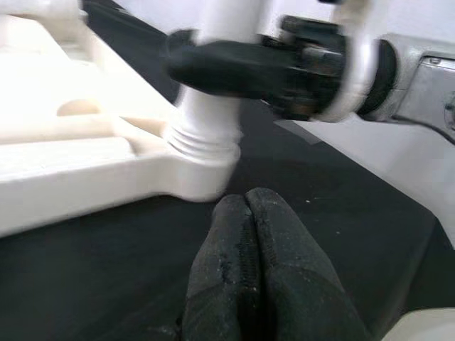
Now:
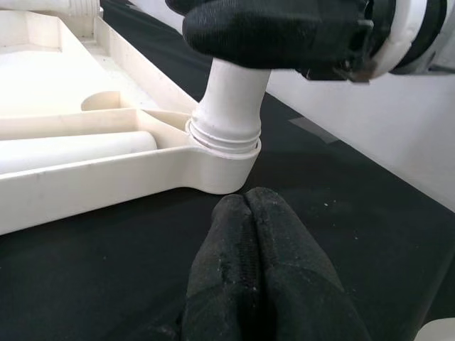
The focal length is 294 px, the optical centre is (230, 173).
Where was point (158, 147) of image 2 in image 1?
[133, 153]
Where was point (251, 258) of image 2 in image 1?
on the gripper
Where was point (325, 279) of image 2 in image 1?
on the gripper
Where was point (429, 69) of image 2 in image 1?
moved
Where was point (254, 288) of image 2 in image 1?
on the gripper
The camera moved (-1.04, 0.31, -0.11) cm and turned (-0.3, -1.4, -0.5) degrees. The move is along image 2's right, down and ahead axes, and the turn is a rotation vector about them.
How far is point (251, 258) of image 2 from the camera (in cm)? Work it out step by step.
Same point in image 1: it moves with the camera, so can't triangulate
Depth ~ 6.6 cm
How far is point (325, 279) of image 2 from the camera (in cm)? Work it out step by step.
Same point in image 1: it moves with the camera, so can't triangulate
Depth ~ 6.0 cm
